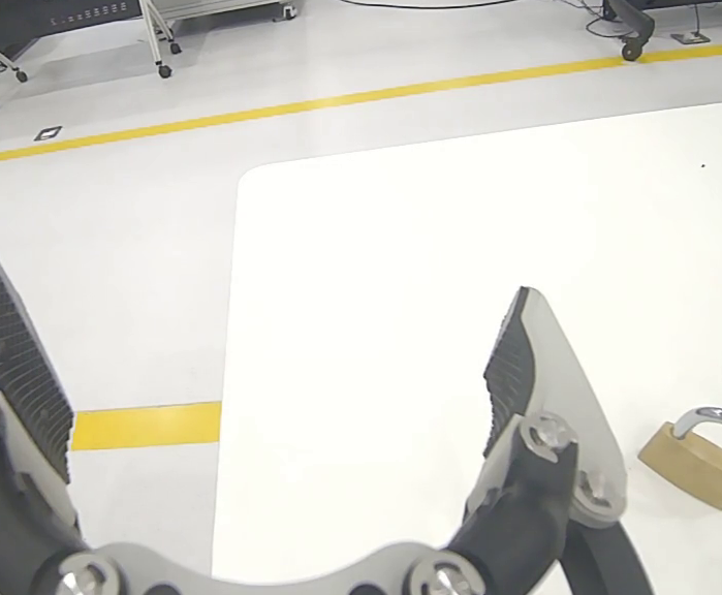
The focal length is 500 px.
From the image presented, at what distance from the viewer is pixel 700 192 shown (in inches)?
17.16

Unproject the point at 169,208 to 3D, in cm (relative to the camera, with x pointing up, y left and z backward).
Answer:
(32.6, 69.5, -171.7)

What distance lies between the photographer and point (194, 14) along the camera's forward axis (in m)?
2.90

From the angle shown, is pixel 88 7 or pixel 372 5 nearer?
pixel 88 7

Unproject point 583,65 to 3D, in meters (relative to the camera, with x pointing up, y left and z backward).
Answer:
(0.997, -0.953, -2.207)

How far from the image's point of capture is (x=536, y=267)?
39.1 cm

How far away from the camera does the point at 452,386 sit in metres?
0.33

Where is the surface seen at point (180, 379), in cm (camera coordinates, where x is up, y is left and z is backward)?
(-21.4, 46.2, -123.1)

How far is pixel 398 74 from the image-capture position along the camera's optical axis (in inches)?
90.41

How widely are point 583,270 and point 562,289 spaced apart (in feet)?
0.09

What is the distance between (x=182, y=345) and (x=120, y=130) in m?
1.42

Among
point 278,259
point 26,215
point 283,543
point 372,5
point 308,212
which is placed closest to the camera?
point 283,543

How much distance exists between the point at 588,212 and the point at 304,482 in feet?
1.02

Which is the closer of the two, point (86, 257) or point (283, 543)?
point (283, 543)

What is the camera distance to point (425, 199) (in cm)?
44.7

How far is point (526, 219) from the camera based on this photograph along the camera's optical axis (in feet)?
1.39

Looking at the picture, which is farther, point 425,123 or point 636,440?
point 425,123

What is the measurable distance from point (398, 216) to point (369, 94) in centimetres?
194.3

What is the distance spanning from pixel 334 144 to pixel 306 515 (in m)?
1.81

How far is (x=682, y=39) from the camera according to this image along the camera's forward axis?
7.443 ft

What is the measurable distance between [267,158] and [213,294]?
0.72 m

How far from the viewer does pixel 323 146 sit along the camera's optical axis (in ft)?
6.34

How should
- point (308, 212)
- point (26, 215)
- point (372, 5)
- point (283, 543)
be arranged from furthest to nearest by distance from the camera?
point (372, 5)
point (26, 215)
point (308, 212)
point (283, 543)
